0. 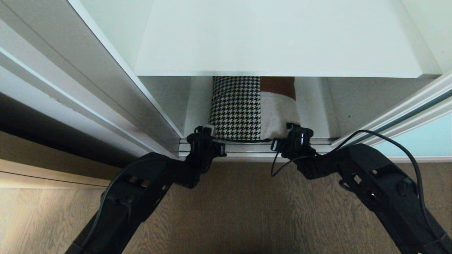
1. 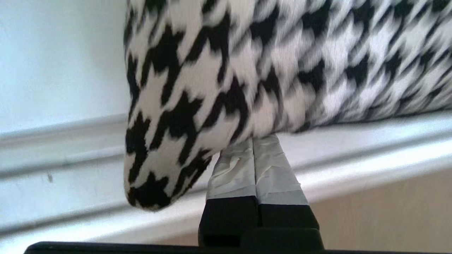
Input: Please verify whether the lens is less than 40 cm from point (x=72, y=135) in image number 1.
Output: Yes.
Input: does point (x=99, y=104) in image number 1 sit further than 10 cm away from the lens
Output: Yes.
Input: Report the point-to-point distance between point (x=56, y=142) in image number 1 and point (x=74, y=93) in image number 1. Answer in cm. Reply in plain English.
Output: Looks like 4.0 cm.
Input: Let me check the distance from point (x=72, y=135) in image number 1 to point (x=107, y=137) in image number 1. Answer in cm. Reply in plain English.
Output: 2.5 cm
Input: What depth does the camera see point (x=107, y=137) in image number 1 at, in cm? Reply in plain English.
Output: Approximately 17.3 cm.
